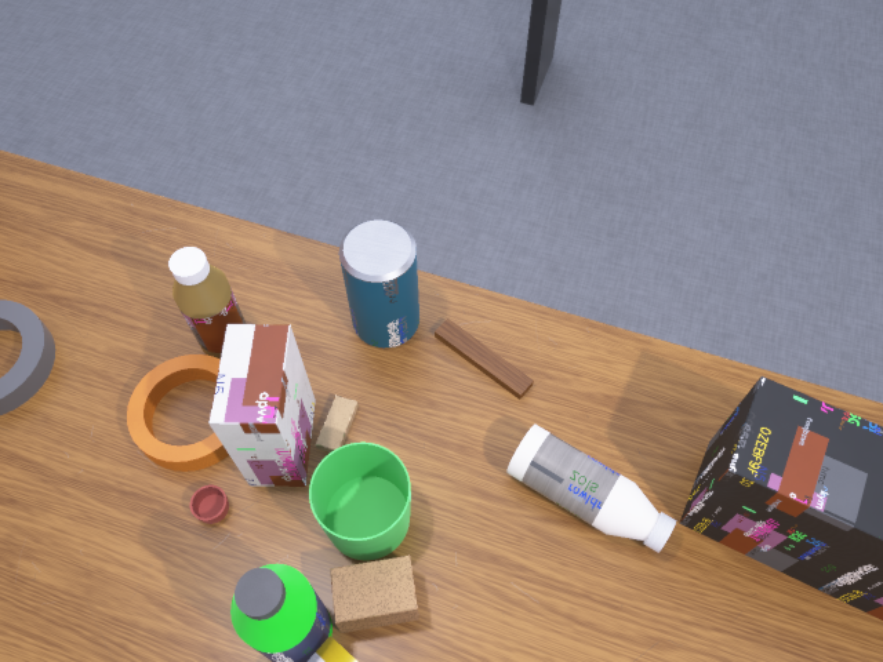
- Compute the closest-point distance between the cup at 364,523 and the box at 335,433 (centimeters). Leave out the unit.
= 2.7
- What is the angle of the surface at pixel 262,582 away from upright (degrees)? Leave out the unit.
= 90
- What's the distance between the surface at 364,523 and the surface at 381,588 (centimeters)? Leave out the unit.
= 7.6
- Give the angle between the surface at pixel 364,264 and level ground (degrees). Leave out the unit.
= 0
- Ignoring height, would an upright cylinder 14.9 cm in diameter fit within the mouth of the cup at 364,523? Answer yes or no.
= no
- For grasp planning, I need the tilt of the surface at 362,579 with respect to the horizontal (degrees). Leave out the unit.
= 0
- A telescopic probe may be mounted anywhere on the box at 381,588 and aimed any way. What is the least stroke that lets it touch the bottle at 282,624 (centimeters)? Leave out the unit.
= 0.7
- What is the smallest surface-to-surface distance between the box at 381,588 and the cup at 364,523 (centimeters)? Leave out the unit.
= 1.1
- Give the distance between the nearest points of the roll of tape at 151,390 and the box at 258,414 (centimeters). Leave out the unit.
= 0.8
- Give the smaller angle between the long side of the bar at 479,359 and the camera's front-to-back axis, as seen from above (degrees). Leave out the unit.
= 50
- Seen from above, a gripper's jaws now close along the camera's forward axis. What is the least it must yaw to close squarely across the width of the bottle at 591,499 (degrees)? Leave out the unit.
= 34
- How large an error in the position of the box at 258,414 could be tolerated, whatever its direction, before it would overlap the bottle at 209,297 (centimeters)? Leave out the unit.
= 5.5
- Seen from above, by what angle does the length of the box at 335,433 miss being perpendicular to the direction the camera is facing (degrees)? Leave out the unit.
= 73
